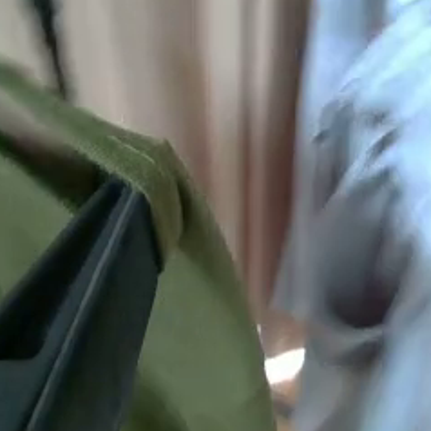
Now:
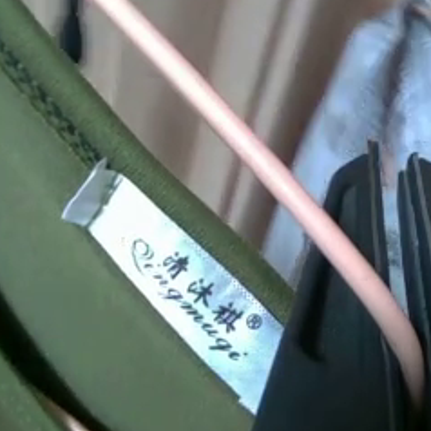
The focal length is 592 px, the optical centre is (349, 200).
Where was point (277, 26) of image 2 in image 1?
out of view
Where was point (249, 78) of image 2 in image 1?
out of view
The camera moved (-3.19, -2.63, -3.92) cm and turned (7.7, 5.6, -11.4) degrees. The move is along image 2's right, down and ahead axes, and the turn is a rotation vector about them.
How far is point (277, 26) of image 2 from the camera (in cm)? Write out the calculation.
In image 1: out of view, so can't triangulate
Estimated depth ≈ 63.1 cm
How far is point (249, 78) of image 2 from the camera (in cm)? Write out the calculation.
In image 1: out of view, so can't triangulate
Estimated depth ≈ 68.2 cm
